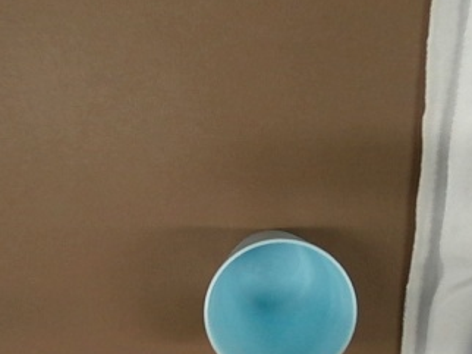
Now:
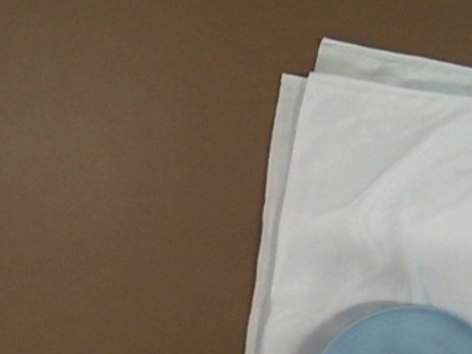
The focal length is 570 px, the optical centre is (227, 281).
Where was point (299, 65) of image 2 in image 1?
out of view
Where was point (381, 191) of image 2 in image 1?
out of view
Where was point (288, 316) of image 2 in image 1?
[468, 279]
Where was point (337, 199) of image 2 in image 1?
out of view
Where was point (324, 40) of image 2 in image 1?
out of view
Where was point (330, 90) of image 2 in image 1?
out of view
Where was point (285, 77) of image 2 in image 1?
out of view
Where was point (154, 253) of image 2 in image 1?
[264, 206]
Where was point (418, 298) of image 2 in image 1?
out of view
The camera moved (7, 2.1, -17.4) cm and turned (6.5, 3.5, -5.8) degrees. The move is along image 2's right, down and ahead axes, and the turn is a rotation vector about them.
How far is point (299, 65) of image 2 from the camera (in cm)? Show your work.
Same point in image 1: out of view, so can't triangulate
Estimated depth ≈ 51.0 cm
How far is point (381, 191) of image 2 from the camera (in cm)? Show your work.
Same point in image 1: out of view, so can't triangulate
Estimated depth ≈ 52.7 cm
